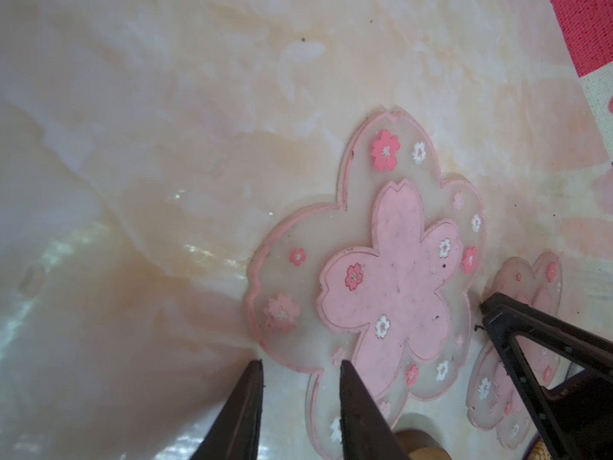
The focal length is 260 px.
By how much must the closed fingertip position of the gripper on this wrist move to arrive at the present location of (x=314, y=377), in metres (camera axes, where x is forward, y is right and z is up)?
(0.017, 0.007, -0.010)

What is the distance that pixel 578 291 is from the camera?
0.897 ft

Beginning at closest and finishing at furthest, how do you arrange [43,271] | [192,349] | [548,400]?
[43,271]
[192,349]
[548,400]

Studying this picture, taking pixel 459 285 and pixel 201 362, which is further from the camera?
pixel 459 285

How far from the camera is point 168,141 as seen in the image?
0.076 m

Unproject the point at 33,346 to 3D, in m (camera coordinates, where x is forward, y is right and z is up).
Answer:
(0.065, -0.071, -0.028)

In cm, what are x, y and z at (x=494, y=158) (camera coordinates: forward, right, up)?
(17.1, 12.4, 4.4)

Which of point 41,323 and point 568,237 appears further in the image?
point 568,237

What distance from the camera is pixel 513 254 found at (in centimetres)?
19.5

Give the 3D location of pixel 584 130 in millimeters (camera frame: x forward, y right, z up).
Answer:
(246, 259, 87)

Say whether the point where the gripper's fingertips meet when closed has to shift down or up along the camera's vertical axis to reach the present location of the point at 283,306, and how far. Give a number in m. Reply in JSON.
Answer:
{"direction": "up", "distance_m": 0.021}

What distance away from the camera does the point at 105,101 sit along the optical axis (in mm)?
68

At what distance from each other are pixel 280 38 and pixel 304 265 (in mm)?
80

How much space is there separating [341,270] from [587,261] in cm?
32.9

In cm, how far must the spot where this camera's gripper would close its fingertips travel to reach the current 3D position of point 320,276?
3.5

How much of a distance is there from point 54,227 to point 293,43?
0.305 feet

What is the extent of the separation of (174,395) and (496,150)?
0.702 ft

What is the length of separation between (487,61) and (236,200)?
175 millimetres

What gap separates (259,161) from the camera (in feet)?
0.299

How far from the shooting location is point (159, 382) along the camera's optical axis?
0.267 ft

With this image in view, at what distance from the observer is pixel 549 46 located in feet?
0.644

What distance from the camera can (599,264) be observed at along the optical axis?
0.303 m

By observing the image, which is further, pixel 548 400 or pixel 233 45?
pixel 548 400

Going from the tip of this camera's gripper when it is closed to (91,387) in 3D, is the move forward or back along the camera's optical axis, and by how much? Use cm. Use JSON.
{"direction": "back", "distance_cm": 2.2}

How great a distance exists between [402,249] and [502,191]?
10.4 centimetres

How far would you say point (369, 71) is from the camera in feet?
0.370

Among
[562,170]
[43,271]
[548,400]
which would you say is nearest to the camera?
[43,271]
